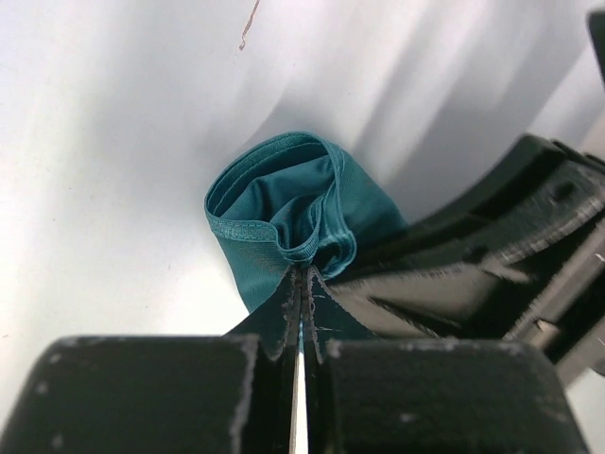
From this vantage point, how far off is pixel (572, 63)? 17.4cm
What depth would a depth sensor at the camera report for pixel (388, 51)? 15.3cm
Estimate depth: pixel (211, 97). 14.5cm
Give me the depth of pixel (14, 183). 13.8cm
Along the viewing direction, how far away is pixel (156, 60)? 13.5cm
What is the distance between the camera and pixel (147, 185)? 15.1cm
How far is pixel (143, 227) from me, looking through this camera? 15.7cm
what is distance between pixel (211, 97) and pixel (572, 63) 17.3cm
